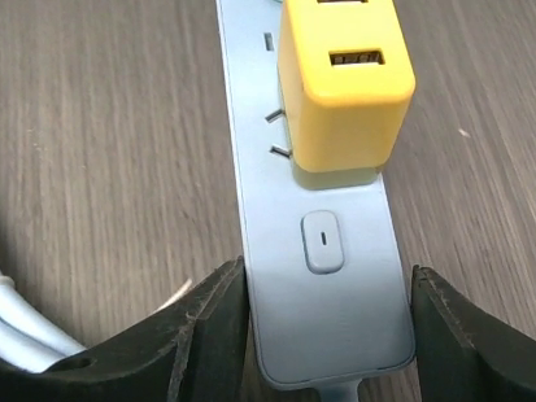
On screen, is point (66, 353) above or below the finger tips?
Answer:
Below.
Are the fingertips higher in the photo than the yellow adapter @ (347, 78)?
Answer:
No.
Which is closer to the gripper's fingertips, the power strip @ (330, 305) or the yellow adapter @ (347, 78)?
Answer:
The power strip.
